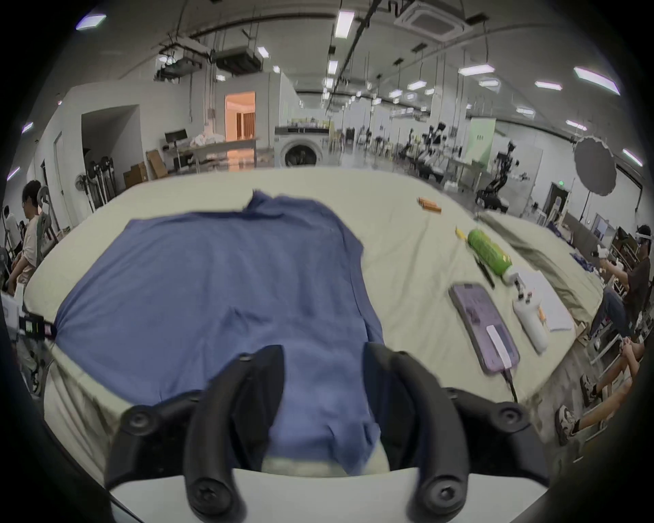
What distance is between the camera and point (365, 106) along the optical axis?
5.86m

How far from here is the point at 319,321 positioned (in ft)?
0.75

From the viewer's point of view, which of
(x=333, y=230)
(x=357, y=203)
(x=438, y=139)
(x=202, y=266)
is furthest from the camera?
(x=438, y=139)

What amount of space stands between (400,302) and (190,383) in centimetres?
29.1

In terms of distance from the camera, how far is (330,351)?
19.7 cm

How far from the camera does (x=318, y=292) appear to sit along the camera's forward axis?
26.8 cm

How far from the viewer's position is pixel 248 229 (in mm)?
399

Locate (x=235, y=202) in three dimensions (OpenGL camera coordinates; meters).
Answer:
(-0.283, 0.183, -0.537)

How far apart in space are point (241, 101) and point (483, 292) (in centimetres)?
793.0

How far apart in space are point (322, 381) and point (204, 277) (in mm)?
245

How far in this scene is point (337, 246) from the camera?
0.36m

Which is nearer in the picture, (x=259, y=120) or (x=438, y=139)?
(x=438, y=139)

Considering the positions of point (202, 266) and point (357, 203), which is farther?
point (357, 203)

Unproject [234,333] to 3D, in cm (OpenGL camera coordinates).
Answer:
(-11.4, -8.8, -21.1)

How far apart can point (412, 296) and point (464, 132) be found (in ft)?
25.74

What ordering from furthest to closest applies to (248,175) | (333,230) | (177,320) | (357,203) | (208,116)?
(208,116) → (248,175) → (357,203) → (333,230) → (177,320)

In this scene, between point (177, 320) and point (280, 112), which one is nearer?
point (177, 320)

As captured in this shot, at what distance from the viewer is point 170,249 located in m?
0.33

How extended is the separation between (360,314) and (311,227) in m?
0.24

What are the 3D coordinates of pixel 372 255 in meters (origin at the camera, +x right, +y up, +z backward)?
(0.085, 0.011, -0.353)

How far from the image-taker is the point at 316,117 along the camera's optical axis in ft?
20.26

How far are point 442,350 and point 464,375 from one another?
0.151ft

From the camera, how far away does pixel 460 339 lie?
212 mm
